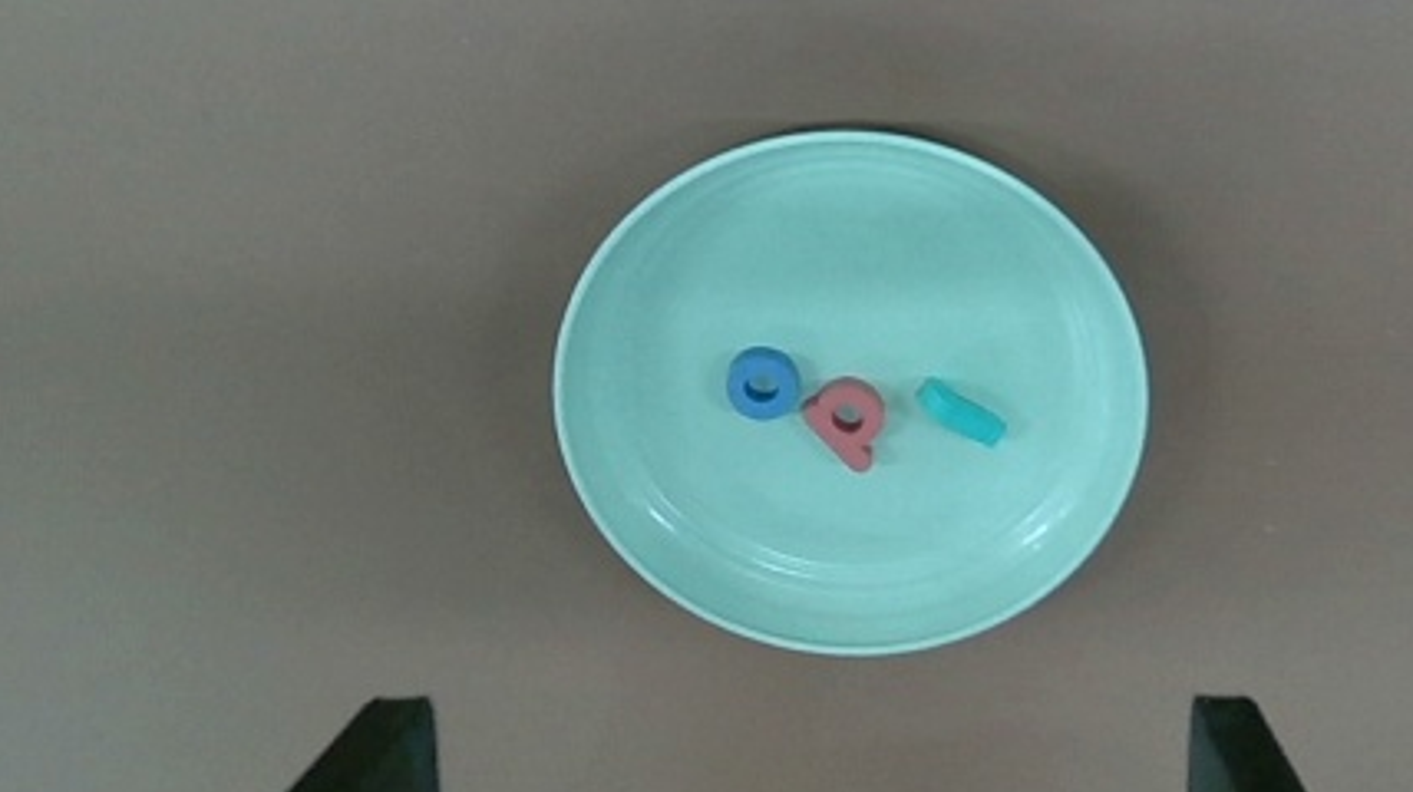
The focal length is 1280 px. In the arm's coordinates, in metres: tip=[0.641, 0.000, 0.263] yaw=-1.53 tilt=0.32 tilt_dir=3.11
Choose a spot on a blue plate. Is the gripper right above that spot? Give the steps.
Blue plate: at (883, 259)
Where the gripper would land: (882, 100)
Gap right in the picture: about -0.001 m
Gap up in the picture: about -0.053 m
Picture right, in the arm's axes = (cos(yaw), sin(yaw)) = (cos(-1.53), sin(-1.53)) = (0.041, -0.999)
Picture up, in the arm's axes = (-sin(yaw), cos(yaw)) = (0.999, 0.041)
Move = gap right * picture right + gap up * picture up = -0.001 * (0.041, -0.999) + (-0.053) * (0.999, 0.041) = (-0.053, -0.001) m
New position = tip + move = (0.641, 0.000) + (-0.053, -0.001) = (0.588, -0.001) m
Length of the move = sqrt((-0.053)^2 + (-0.001)^2) = 0.053 m
Lined up (within 0.02 m)? 0.053 >= 0.02, so no
